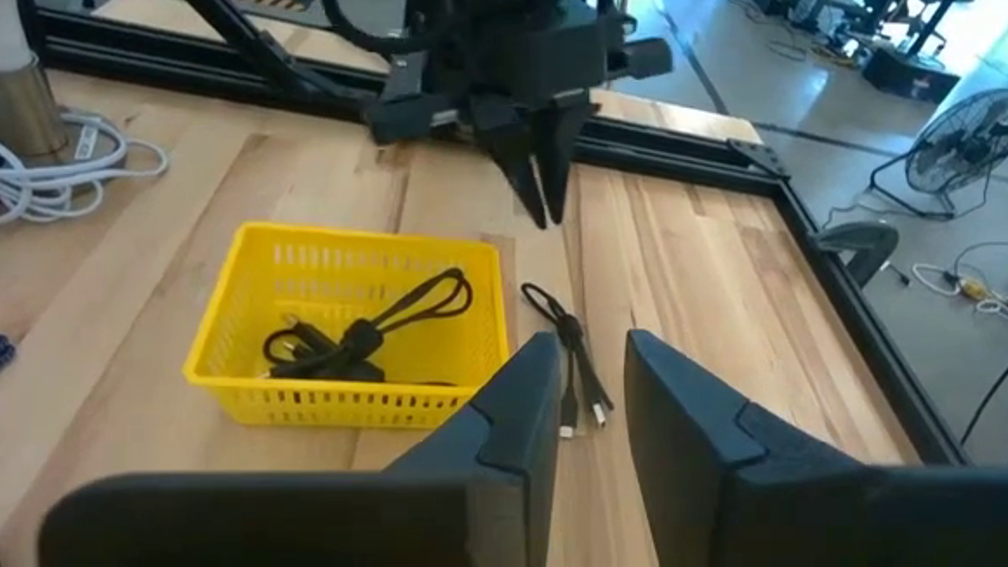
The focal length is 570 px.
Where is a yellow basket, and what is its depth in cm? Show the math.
Position in the image: (322, 273)
Endpoints: (341, 425), (357, 232)
Size in pixels = sqrt((357 - 341)^2 + (425 - 232)^2) = 194 px
Actual size ≈ 11.4 cm
Distance = focal length * actual size / size in pixels = 570 * 11.4 / 194 = 33.5 cm
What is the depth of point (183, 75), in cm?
49.4
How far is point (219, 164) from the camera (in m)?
0.444
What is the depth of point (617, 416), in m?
0.365
